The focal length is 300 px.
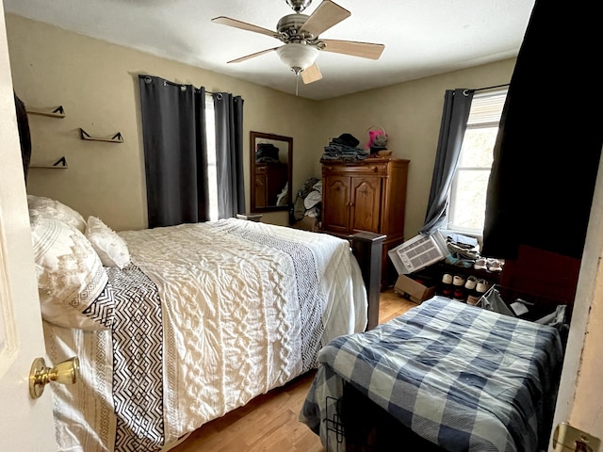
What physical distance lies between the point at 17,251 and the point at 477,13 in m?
2.75

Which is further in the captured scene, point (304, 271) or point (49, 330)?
point (304, 271)

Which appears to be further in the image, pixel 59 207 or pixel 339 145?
pixel 339 145

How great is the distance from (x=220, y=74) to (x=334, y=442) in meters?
3.45

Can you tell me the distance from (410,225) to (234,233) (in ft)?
7.11

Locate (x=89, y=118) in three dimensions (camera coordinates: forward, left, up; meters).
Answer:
(2.56, 1.80, 0.92)

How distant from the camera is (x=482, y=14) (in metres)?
2.08

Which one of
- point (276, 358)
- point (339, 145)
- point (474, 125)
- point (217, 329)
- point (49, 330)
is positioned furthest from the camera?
point (339, 145)

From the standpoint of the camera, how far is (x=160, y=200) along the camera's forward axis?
294 centimetres

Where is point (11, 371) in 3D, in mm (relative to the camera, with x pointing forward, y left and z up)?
(479, 462, -232)

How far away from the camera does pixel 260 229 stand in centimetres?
262

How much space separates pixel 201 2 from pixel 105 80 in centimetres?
123

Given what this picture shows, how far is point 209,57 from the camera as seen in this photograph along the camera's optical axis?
2.88m

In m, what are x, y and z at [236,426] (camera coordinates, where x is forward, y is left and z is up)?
(1.60, 0.35, -1.07)

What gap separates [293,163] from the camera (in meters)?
4.27

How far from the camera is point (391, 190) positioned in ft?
10.9

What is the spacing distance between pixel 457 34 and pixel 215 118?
2368mm

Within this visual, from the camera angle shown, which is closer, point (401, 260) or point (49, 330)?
point (49, 330)

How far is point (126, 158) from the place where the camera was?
9.18 ft

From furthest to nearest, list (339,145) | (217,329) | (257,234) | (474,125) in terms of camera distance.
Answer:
(339,145), (474,125), (257,234), (217,329)

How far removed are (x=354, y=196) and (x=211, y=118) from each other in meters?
1.84

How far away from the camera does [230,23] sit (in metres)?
1.69

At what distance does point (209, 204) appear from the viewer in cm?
329
